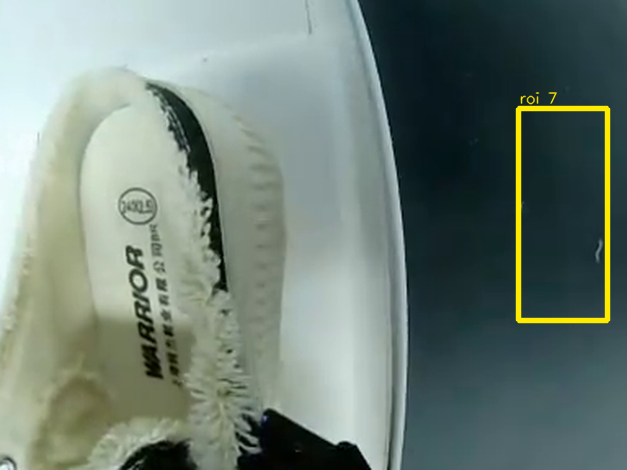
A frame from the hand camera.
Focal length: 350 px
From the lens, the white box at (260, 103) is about 180 mm away.
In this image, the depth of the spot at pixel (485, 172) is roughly 180 mm.
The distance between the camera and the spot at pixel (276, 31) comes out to 180 mm.
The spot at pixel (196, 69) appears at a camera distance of 181 mm.
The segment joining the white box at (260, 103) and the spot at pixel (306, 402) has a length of 171 mm.
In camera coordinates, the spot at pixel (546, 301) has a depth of 179 mm.
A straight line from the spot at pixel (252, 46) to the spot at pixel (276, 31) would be 18 mm long.
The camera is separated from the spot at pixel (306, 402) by 184 mm.
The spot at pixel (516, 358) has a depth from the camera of 180 mm.
